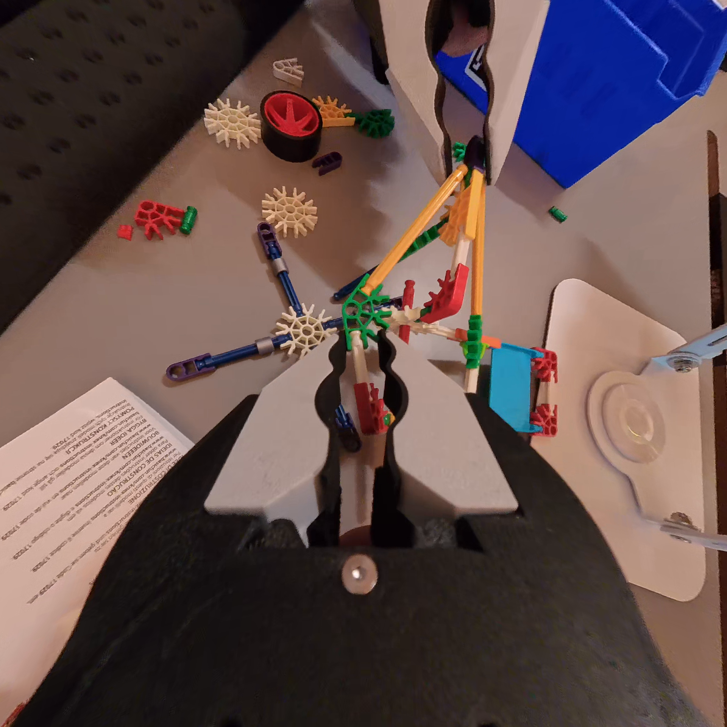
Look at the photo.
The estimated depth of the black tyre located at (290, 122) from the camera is 22.4 cm.
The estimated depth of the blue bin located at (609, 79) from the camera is 23.2 cm.
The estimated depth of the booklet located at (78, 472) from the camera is 13.3 cm.
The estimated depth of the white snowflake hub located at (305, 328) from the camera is 19.7 cm.
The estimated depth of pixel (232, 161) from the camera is 21.5 cm.
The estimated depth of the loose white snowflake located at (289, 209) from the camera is 21.5 cm.
